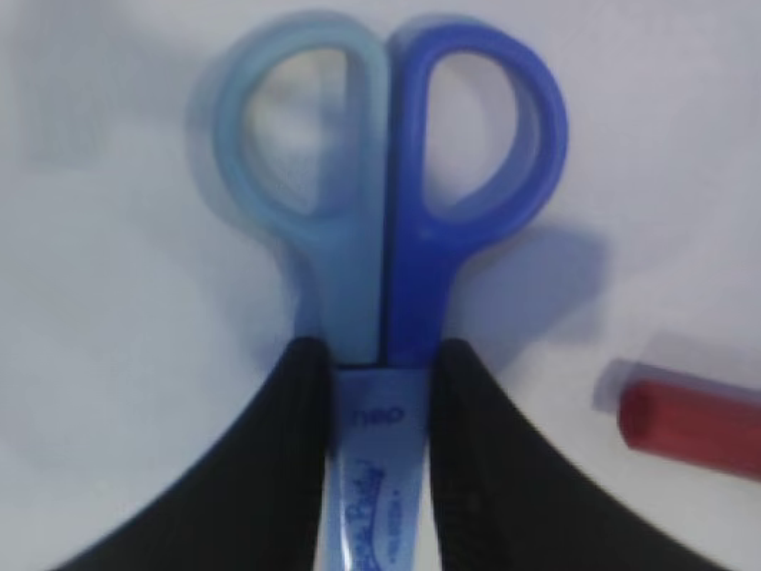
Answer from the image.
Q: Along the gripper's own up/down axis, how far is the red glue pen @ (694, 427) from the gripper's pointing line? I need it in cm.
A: down 0.5
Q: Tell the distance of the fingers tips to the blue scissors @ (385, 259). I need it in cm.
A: 2.5
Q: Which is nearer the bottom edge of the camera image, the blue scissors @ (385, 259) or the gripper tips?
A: the gripper tips
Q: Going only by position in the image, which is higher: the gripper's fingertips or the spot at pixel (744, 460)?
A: the gripper's fingertips
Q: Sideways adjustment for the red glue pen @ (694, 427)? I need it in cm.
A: right 5.3
